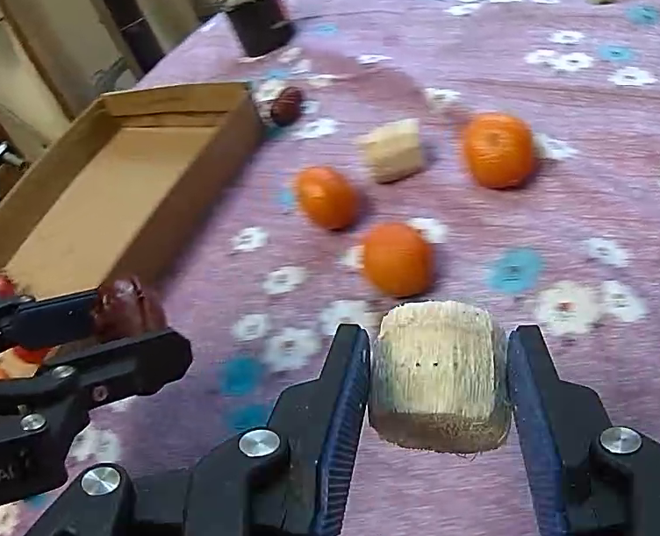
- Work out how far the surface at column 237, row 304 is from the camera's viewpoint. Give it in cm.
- It's roughly 27.9 centimetres from the lens.
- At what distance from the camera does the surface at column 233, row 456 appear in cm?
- It's about 8.0 centimetres away.
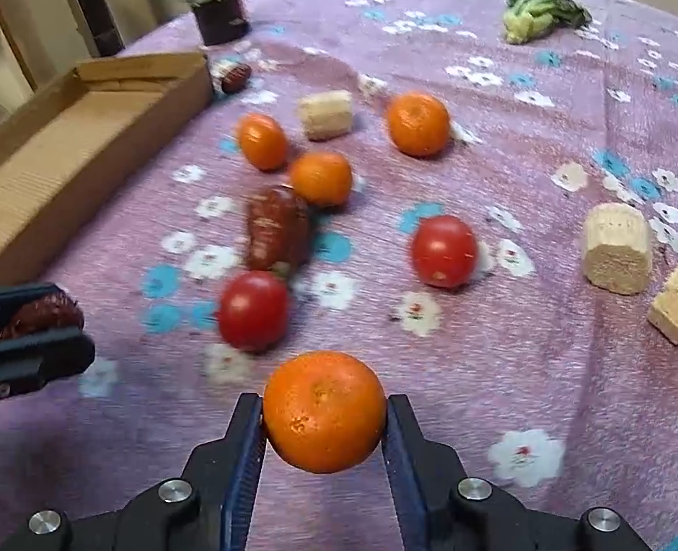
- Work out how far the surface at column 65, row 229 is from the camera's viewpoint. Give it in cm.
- It's roughly 24.2 centimetres from the lens.
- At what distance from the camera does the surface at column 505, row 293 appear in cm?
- It's about 18.2 centimetres away.
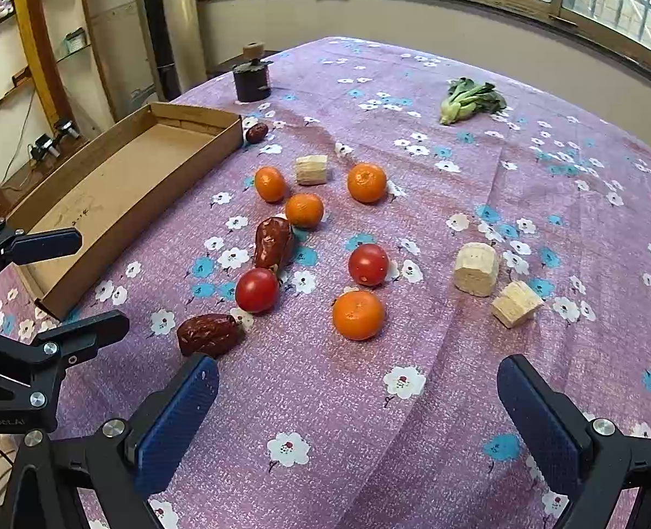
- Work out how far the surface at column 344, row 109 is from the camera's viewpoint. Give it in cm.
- It's roughly 43.7 centimetres from the lens.
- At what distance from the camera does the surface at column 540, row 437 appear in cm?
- It's about 7.0 centimetres away.
